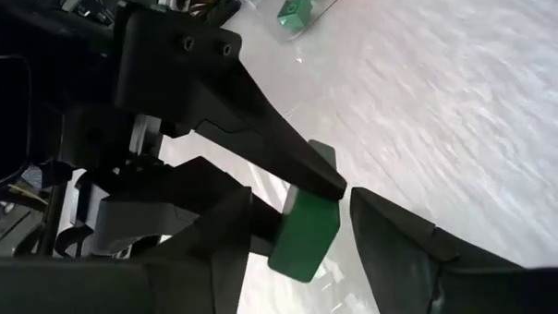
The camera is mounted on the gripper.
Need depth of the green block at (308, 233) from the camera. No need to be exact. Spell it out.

Nine centimetres

